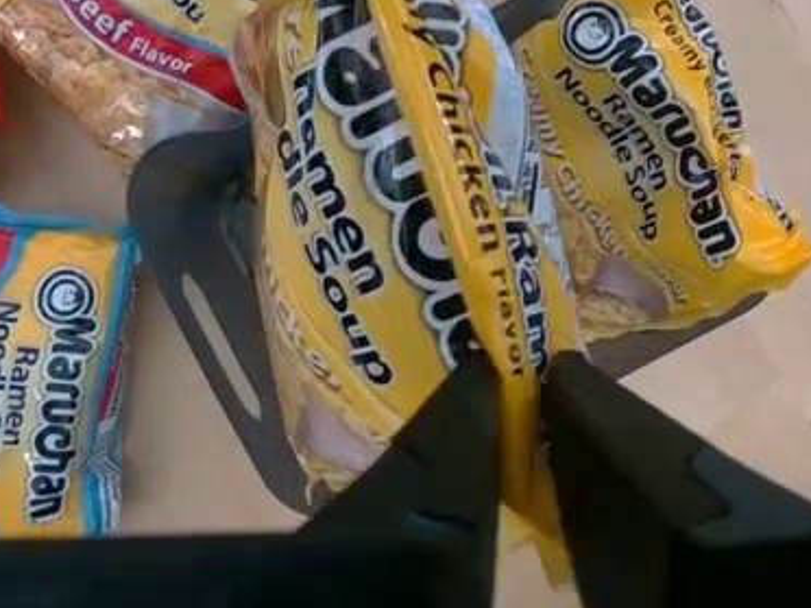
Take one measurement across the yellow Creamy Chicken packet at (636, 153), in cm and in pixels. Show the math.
True size ≈ 11.4 cm
Edges: (564, 4), (716, 315)
Size in the image = √((716 − 564)² + (315 − 4)²) = 346 px
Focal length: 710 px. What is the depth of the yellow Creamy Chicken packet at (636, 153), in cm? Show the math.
Distance from the camera = focal length × true size / size in the image = 710 × 11.4 / 346 = 23.4 cm
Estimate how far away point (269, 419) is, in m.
0.250
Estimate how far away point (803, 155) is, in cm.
33.3
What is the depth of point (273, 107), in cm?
12.9
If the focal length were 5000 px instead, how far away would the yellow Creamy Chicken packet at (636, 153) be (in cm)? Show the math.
Distance from the camera = focal length × true size / size in the image = 5000 × 11.4 / 346 = 164.7 cm
